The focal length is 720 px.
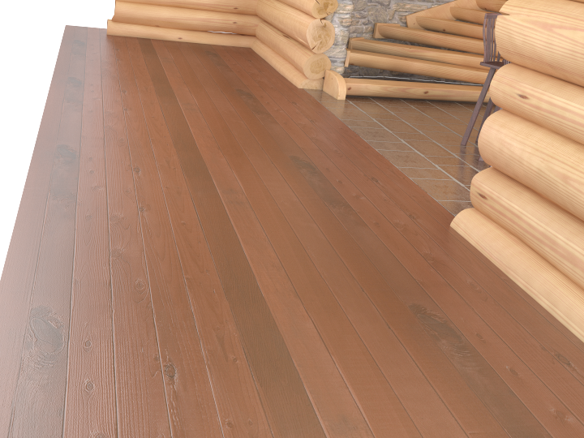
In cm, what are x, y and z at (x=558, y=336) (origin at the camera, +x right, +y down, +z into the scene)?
(140, 61, 381)

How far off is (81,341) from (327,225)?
83.4 inches

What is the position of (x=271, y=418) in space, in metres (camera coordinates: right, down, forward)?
(-0.08, 0.79, 2.85)

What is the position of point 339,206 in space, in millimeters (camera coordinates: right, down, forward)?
(345, -92, 5246)

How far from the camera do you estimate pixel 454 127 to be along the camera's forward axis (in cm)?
817

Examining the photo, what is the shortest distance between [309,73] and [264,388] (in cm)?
660

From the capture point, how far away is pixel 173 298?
365 centimetres

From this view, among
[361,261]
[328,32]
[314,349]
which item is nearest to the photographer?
[314,349]

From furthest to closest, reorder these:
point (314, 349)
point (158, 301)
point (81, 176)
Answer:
1. point (81, 176)
2. point (158, 301)
3. point (314, 349)

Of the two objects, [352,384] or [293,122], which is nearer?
[352,384]

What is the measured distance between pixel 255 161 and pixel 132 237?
6.34 feet

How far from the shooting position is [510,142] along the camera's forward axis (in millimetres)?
4587

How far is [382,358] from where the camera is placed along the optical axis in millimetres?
3375

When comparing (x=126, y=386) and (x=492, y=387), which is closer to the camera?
(x=126, y=386)

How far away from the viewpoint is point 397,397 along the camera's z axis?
310 cm

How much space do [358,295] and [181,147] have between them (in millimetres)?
2734

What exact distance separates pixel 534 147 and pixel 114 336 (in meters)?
2.70

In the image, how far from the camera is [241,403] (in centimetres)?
292

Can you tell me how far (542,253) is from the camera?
432cm

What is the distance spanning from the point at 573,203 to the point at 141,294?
93.7 inches

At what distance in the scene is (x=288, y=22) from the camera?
9.76 metres

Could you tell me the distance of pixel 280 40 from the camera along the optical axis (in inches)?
408

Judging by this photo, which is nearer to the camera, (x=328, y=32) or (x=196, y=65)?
(x=328, y=32)
